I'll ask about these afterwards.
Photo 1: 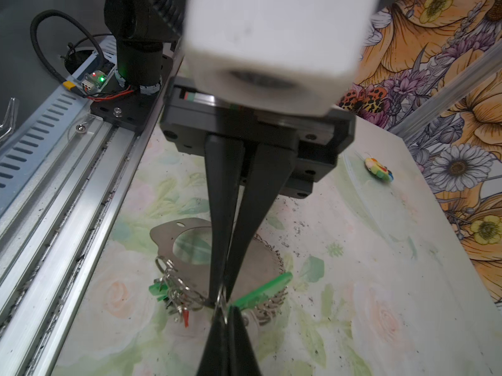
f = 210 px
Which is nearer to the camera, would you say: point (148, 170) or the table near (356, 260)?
point (148, 170)

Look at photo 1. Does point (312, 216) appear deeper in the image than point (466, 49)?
no

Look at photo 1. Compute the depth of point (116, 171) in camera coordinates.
~9.7 inches

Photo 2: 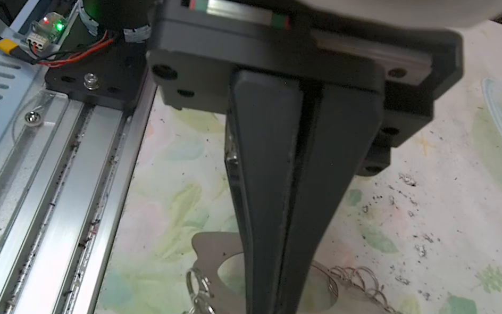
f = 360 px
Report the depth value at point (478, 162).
~15.0 inches

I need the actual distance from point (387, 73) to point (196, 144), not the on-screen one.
~8.0 inches

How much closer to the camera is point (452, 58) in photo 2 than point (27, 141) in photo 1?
3.8 inches

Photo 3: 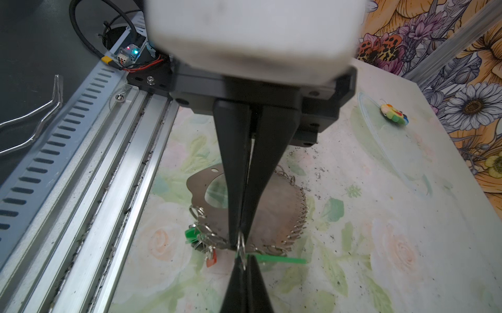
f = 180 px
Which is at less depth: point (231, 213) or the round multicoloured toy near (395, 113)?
point (231, 213)

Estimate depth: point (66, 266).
~6.5 inches

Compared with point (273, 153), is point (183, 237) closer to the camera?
no

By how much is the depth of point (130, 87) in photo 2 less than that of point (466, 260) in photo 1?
8.1 inches

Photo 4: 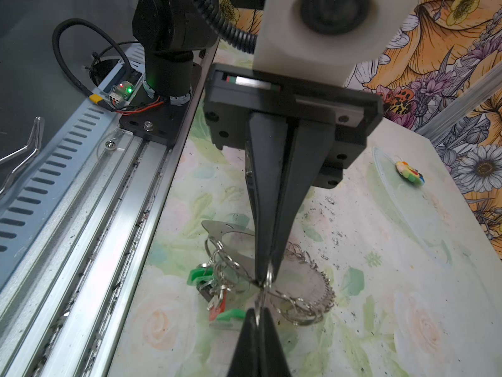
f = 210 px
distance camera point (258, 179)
~4.2 inches

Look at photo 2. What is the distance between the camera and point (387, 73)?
~4.8 inches

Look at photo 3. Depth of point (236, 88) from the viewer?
~3.5 inches

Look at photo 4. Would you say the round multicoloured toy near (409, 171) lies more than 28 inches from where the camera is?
no

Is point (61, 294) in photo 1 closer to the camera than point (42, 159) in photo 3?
yes

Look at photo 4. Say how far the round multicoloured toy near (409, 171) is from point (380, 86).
~11.5 inches

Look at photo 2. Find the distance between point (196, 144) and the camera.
~11.9 inches

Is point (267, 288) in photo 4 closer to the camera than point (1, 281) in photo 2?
yes

